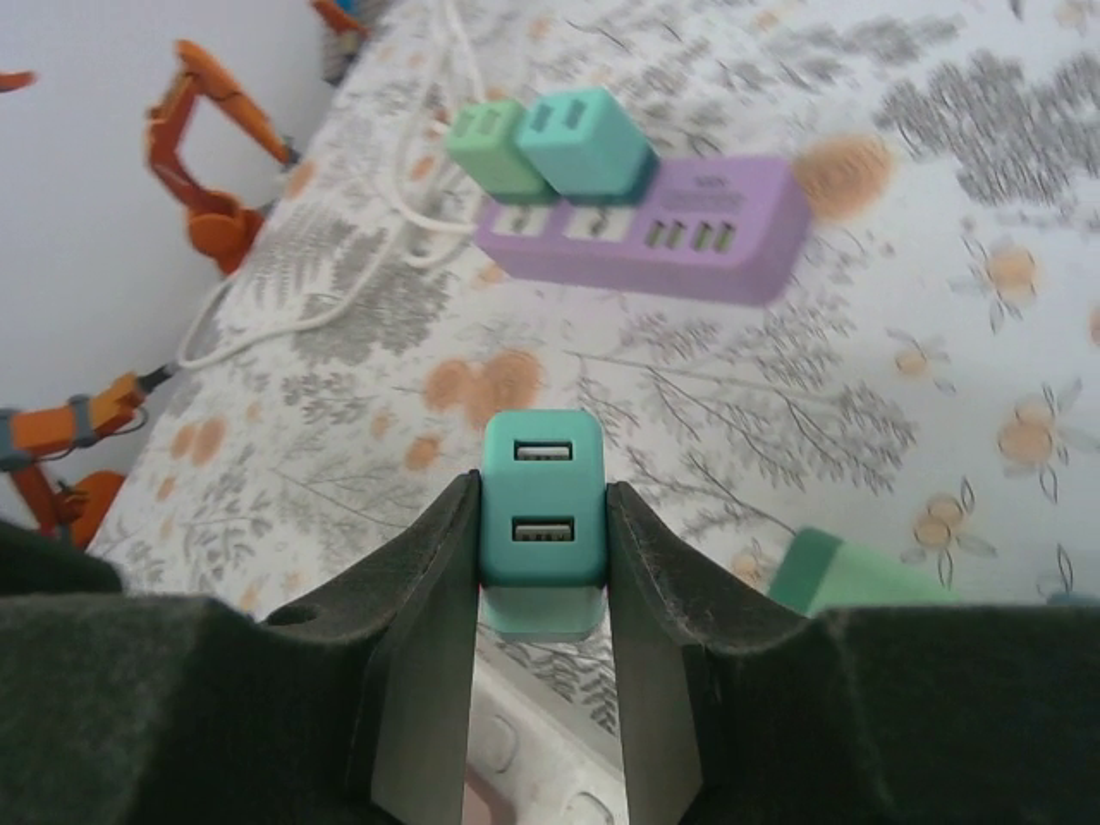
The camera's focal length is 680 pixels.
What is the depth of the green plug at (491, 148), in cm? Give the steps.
True size ~ 4.4 cm
Endpoints: (476, 104), (509, 200)
Size in pixels = sqrt((509 - 476)**2 + (200 - 104)**2) = 102 px
Distance = focal length * true size / size in pixels = 680 * 4.4 / 102 = 29.3 cm
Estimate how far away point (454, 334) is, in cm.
37.3
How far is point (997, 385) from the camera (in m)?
0.207
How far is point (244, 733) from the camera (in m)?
0.038
